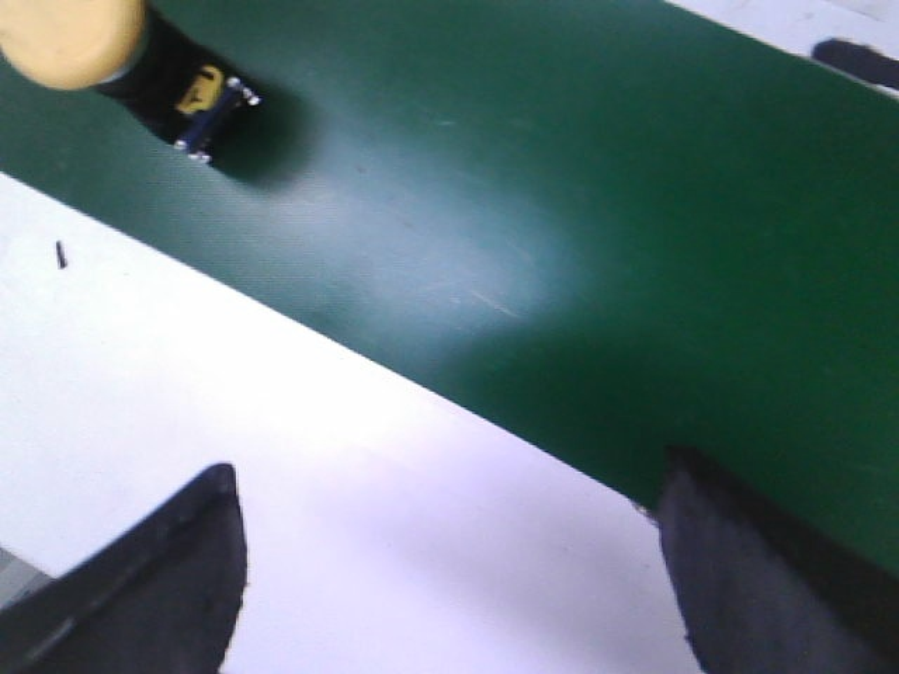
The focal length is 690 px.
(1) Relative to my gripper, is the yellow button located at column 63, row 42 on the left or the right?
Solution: Left.
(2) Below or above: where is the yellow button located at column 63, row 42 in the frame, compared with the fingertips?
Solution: Above.
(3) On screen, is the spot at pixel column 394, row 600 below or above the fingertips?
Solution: Below.
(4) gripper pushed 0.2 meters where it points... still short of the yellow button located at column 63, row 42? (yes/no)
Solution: No.
